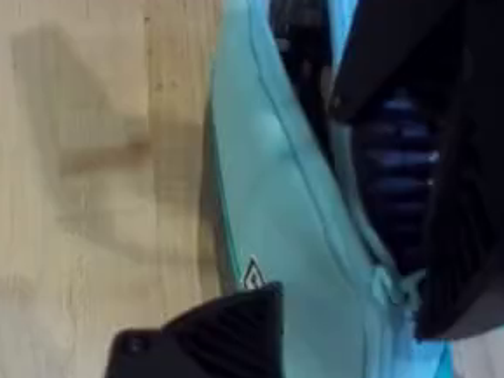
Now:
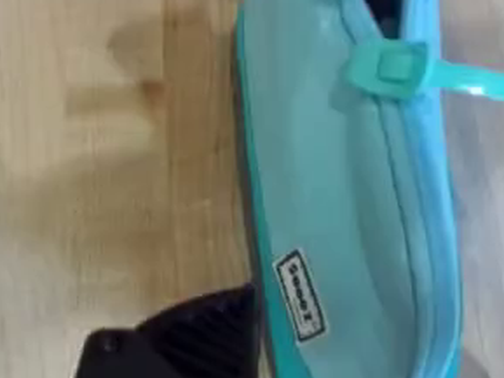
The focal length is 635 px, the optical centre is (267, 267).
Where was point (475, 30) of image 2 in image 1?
hidden
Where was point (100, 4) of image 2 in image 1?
[89, 72]
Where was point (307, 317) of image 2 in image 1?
moved
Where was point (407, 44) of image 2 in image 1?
moved
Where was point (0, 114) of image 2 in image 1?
[0, 179]
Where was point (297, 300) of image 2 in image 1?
moved
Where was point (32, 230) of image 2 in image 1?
[30, 285]
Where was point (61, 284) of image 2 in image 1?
[59, 335]
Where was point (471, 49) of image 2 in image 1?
hidden
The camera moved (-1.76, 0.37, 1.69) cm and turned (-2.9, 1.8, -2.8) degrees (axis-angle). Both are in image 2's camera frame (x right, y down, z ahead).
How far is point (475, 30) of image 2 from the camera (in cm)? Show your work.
Same point in image 1: hidden, so can't triangulate
Estimated depth ≈ 35.2 cm
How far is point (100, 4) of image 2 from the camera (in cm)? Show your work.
Same point in image 1: (89, 72)
Lens distortion: small
Corrected for the turn = (89, 72) rotated by (2.9, -1.8, 2.8) degrees = (75, 25)
Parallax in x = 75 - 100 = -25 px
Pixels from centre = 75 - 267 = -192 px
Depth = (focal length * move right - pixels from centre * move ahead) / parallax = (635 * (-1.76) - (-192) * 1.69) / (-25) = (-1117.6 - (-324.48)) / (-25) = -793.12 / (-25) = 31.7 cm
